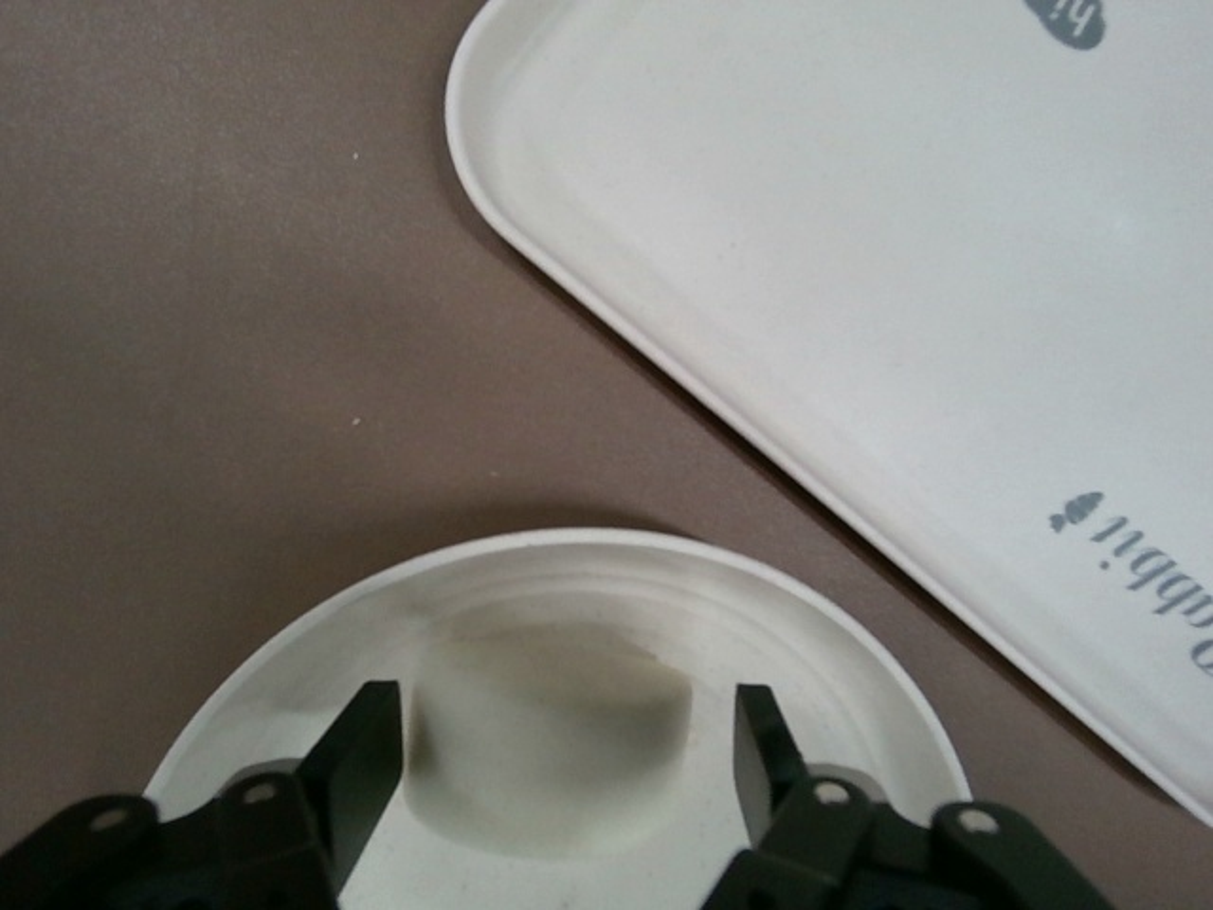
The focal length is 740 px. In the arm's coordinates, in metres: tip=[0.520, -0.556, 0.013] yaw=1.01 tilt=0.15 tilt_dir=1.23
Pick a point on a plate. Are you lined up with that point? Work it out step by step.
Plate: at (723, 617)
Spot straight below the gripper: (566, 740)
Gap right in the picture ≈ 0.038 m
Gap up in the picture ≈ 0.025 m
Picture right, in the arm's axes = (cos(yaw), sin(yaw)) = (cos(1.01), sin(1.01)) = (0.532, 0.847)
Picture up, in the arm's axes = (-sin(yaw), cos(yaw)) = (-0.847, 0.532)
Move = gap right × picture right + gap up × picture up = 0.038 × (0.532, 0.847) + 0.025 × (-0.847, 0.532) = (-0.001, 0.045) m
New position = tip + move = (0.520, -0.556) + (-0.001, 0.045) = (0.519, -0.511) m
Length of the move = √((-0.001)² + 0.045²) = 0.045 m
Lined up (within 0.02 m)? 0.045 ≥ 0.02, so no
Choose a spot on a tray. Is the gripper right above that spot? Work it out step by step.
Tray: at (906, 232)
Spot straight below the gripper: (566, 740)
Gap right in the picture ≈ 0.088 m
Gap up in the picture ≈ 0.117 m
Picture right, in the arm's axes = (cos(yaw), sin(yaw)) = (cos(1.01), sin(1.01)) = (0.532, 0.847)
Picture up, in the arm's axes = (-sin(yaw), cos(yaw)) = (-0.847, 0.532)
Move = gap right × picture right + gap up × picture up = 0.088 × (0.532, 0.847) + 0.117 × (-0.847, 0.532) = (-0.052, 0.137) m
New position = tip + move = (0.520, -0.556) + (-0.052, 0.137) = (0.468, -0.419) m
Length of the move = √((-0.052)² + 0.137²) = 0.147 m
Lined up (within 0.02 m)? 0.147 ≥ 0.02, so no
